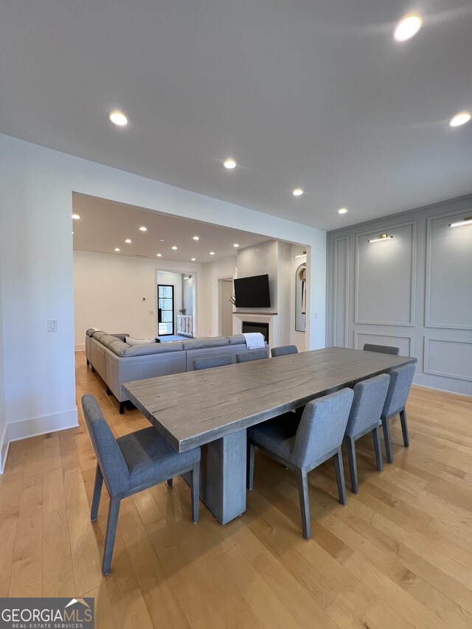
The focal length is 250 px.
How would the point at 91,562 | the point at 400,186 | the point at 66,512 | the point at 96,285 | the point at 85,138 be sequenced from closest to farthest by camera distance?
1. the point at 91,562
2. the point at 66,512
3. the point at 85,138
4. the point at 400,186
5. the point at 96,285

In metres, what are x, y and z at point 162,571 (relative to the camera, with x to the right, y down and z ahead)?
(-0.36, 1.25, 1.22)

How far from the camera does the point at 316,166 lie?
8.90 feet

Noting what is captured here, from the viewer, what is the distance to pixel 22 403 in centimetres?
239

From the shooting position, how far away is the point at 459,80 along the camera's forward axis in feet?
5.38

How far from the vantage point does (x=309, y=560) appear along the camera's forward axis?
1.27 meters

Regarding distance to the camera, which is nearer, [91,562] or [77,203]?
[91,562]

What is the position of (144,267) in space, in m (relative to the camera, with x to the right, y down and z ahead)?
(-2.96, -1.52, 8.10)

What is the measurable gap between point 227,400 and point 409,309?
13.2 ft

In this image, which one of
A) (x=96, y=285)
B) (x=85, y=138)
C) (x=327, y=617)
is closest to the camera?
(x=327, y=617)

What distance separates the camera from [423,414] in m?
3.04

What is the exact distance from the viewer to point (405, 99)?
5.90 ft

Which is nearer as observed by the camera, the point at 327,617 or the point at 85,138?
the point at 327,617

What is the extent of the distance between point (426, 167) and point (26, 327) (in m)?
4.43

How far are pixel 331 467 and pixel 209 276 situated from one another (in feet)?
25.0

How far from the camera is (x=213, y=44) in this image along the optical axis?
4.70ft

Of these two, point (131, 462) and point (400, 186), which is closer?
point (131, 462)

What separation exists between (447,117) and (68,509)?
12.8ft

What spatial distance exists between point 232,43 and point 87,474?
304 centimetres

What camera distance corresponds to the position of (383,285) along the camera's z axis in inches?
176

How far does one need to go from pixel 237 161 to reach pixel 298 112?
2.75 feet

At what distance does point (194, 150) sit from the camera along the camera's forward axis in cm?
243

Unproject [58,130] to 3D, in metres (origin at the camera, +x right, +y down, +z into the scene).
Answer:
(-1.54, -1.59, 2.18)
